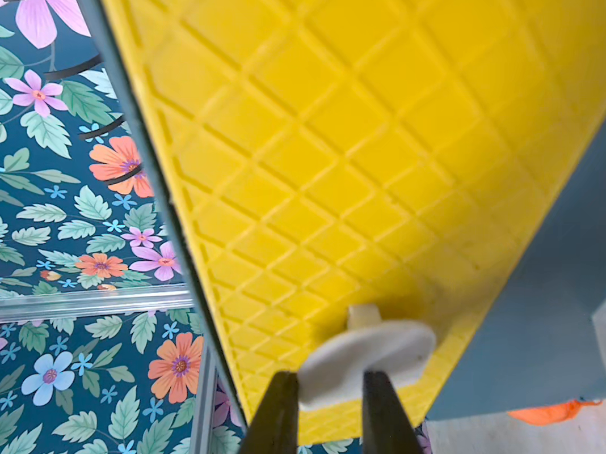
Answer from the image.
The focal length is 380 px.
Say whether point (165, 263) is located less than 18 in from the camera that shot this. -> nope
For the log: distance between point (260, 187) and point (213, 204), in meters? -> About 0.009 m apart.
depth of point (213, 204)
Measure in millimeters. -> Somewhere near 67 mm.
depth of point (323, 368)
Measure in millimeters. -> Roughly 90 mm.
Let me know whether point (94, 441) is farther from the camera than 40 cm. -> yep
